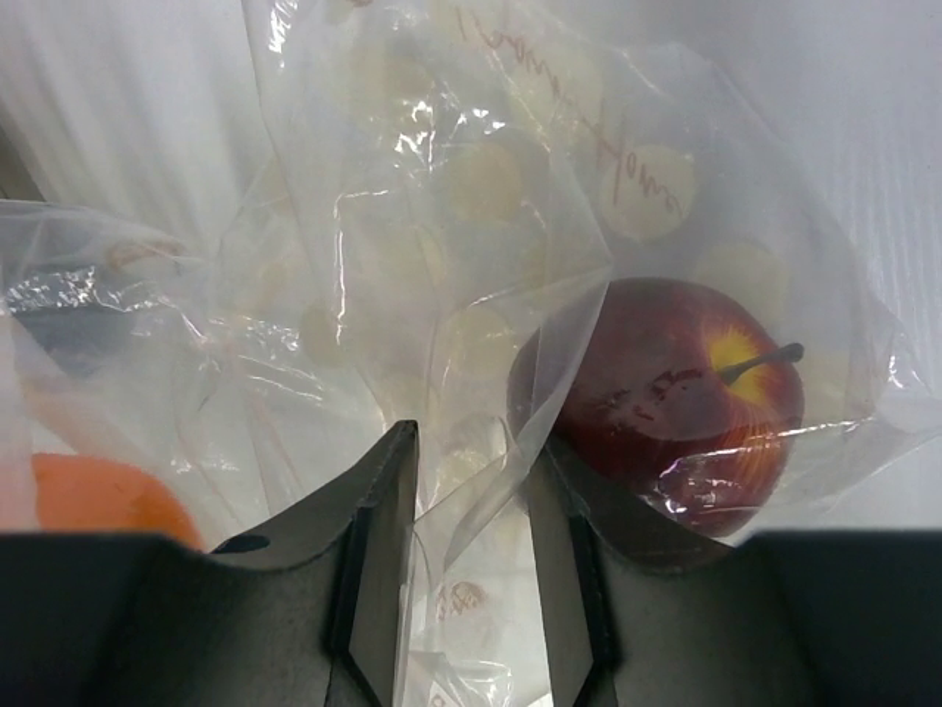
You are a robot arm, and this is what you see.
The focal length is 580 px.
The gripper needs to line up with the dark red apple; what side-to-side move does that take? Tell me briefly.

Probably 5.6 centimetres to the right.

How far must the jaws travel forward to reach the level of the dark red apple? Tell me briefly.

0.7 centimetres along the approach axis.

